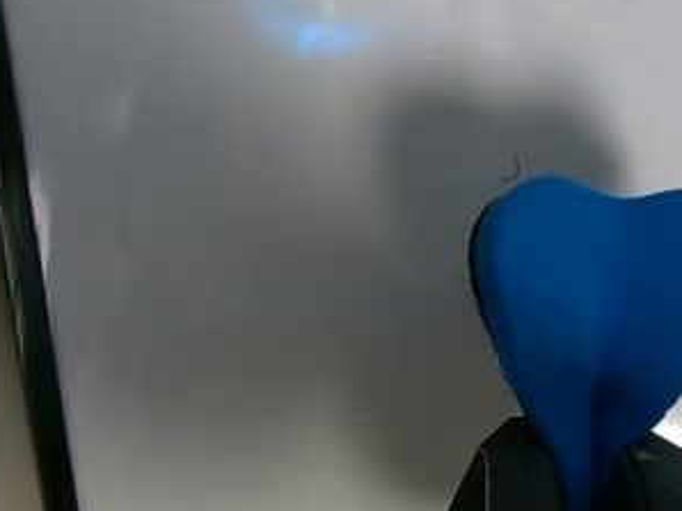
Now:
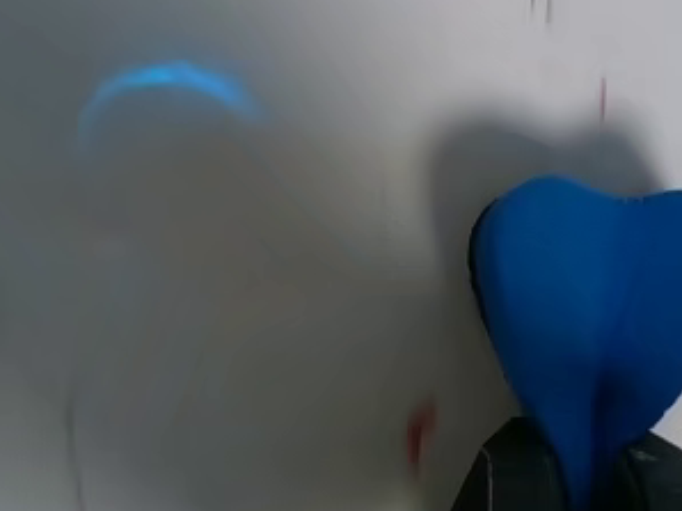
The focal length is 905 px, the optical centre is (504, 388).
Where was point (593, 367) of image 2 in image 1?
moved
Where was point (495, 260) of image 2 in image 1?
on the gripper
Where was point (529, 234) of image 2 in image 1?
moved
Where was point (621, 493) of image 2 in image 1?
on the gripper
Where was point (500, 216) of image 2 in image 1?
on the gripper
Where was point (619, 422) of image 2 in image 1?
on the gripper
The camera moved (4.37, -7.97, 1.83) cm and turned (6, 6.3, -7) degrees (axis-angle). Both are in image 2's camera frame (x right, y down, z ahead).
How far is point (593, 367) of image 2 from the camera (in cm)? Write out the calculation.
Same point in image 1: it moved, so can't triangulate
Estimated depth ≈ 11.6 cm
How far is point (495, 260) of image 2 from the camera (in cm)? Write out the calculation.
Same point in image 1: it moves with the camera, so can't triangulate
Estimated depth ≈ 11.5 cm
